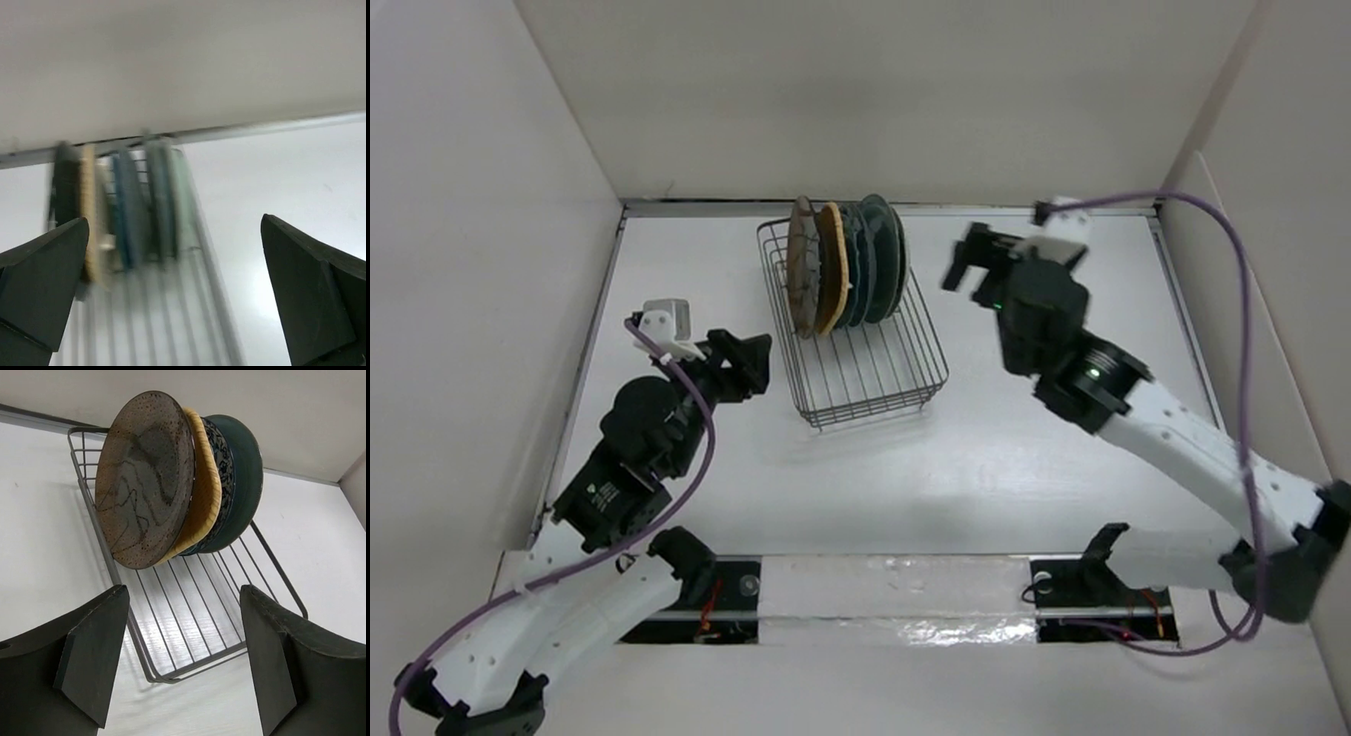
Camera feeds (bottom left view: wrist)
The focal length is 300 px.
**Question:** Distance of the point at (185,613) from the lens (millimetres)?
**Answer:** ~479 mm.

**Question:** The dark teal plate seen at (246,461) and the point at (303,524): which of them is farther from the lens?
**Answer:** The point at (303,524).

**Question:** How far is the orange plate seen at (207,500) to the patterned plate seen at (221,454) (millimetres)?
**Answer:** ~83 mm.

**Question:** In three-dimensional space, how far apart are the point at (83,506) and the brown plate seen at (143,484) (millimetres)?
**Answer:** ~173 mm.

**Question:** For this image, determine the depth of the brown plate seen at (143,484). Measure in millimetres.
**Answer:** ~405 mm.

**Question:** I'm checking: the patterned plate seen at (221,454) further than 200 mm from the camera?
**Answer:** Yes.

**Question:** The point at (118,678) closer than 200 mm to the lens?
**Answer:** No.

